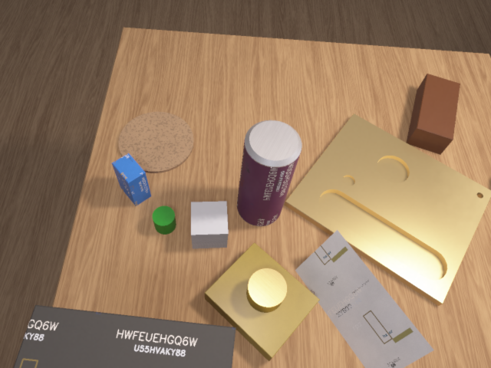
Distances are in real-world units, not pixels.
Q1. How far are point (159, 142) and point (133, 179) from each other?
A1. Around 3.9 inches

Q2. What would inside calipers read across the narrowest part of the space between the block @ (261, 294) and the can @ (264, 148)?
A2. Around 1.1 inches

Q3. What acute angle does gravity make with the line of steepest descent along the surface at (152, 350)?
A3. Around 90°

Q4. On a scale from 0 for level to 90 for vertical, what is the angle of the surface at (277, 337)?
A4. Around 0°

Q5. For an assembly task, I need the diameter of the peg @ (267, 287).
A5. Around 1.5 inches

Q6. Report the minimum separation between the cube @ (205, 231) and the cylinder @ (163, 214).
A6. Around 0.7 inches

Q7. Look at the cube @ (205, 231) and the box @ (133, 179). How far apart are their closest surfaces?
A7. Around 2.2 inches

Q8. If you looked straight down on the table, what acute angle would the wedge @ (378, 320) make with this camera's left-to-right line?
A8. Around 57°

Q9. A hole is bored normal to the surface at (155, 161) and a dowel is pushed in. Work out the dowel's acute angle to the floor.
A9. Around 90°

